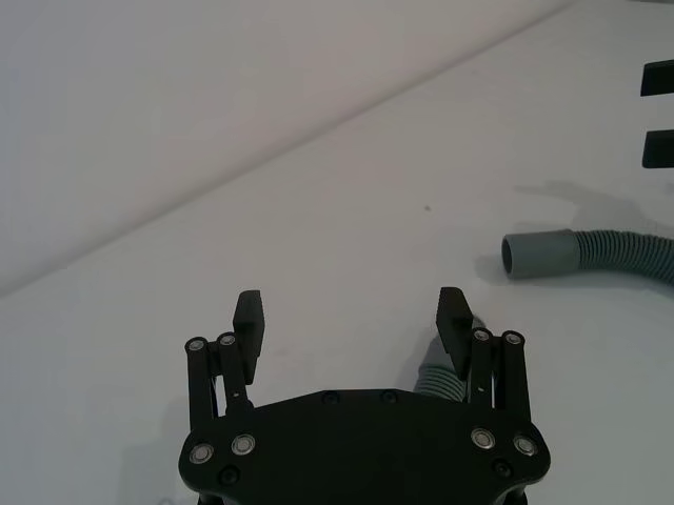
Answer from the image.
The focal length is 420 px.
Prompt: Check the photo: how much farther is point (374, 94) than point (54, 214)?
a: 13.8 inches
b: 6.6 inches
Response: b: 6.6 inches

Prompt: Check the photo: how much farther is point (191, 263) than point (136, 466)?
a: 6.7 inches
b: 3.6 inches
Response: b: 3.6 inches

Prompt: Check the photo: how much farther is point (460, 216) than point (277, 295)?
a: 4.1 inches
b: 2.0 inches
Response: b: 2.0 inches

Prompt: How much distance separates the camera from point (100, 82)?
a: 10.5 inches
b: 5.4 inches
Response: a: 10.5 inches

Prompt: I'd like to know the distance between point (460, 216) and point (191, 263).
a: 7.6 inches
b: 4.5 inches
c: 12.8 inches
Response: a: 7.6 inches

Prompt: Distance from point (374, 94) to point (136, 466)?
a: 46.6 inches
b: 27.2 inches
c: 15.9 inches
d: 9.3 inches
Response: c: 15.9 inches

